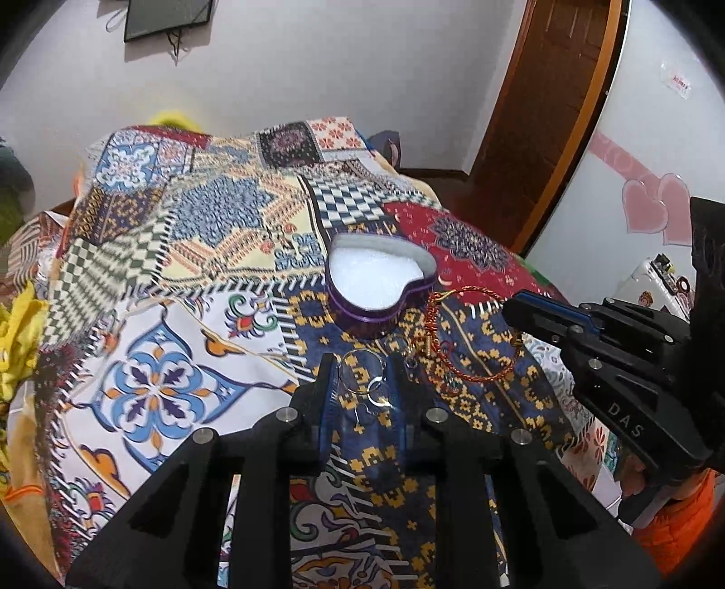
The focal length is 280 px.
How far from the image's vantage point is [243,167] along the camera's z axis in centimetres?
35.2

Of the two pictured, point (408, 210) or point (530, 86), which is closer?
point (408, 210)

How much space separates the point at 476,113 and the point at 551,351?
2099 mm

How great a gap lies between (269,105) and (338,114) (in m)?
0.385

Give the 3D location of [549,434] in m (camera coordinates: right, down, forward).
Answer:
(0.147, 0.112, 0.162)

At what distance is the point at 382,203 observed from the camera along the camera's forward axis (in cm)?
37.3

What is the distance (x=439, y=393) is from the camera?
0.185m

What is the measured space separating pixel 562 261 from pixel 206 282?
1.260 m

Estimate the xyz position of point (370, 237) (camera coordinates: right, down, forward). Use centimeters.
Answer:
(0.7, -5.2, 26.3)

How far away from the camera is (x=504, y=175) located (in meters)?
1.698

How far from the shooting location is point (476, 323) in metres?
0.229

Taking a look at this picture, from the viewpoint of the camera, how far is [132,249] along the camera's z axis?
210 mm

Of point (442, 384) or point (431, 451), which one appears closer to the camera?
point (431, 451)

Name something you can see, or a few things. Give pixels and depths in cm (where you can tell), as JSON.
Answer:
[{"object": "purple heart-shaped box", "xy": [362, 313], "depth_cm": 19.9}, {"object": "bracelet", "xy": [428, 317]}]

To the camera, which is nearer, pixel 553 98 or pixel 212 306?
pixel 212 306

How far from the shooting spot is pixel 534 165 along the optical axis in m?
1.444

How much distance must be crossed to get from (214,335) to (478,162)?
2.232 meters

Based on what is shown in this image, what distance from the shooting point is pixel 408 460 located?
69mm
